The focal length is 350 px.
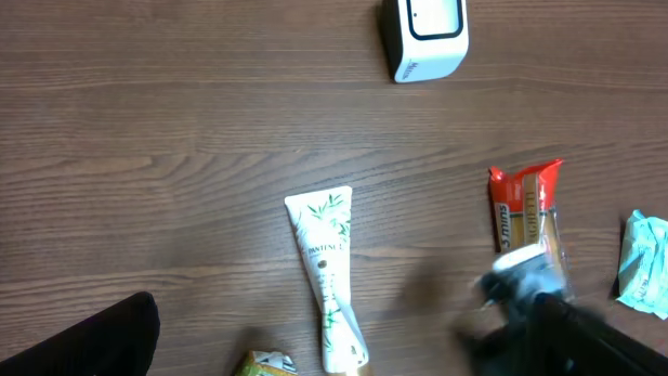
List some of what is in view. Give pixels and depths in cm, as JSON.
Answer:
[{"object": "red bar", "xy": [516, 198], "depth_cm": 40.6}]

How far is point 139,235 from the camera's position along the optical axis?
1.224ft

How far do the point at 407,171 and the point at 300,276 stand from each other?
18.5 cm

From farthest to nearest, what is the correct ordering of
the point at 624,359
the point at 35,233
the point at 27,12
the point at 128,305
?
the point at 27,12 > the point at 35,233 > the point at 128,305 > the point at 624,359

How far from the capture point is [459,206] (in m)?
0.451

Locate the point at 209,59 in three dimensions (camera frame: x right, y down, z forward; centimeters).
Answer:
(-15.1, -15.7, 42.7)

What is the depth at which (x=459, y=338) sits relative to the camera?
417 millimetres

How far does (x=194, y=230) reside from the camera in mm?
385

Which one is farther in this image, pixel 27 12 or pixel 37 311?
pixel 27 12

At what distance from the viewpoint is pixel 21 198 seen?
359 millimetres

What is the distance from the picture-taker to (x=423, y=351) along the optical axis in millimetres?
406

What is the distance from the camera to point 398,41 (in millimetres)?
422

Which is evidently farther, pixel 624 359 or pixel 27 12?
pixel 27 12

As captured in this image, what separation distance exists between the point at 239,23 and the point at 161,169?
0.208 meters

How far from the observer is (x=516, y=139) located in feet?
1.601

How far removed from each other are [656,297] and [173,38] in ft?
2.284

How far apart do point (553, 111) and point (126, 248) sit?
58.7 centimetres

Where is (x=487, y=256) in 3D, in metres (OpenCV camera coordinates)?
(0.196, 0.087, 0.444)
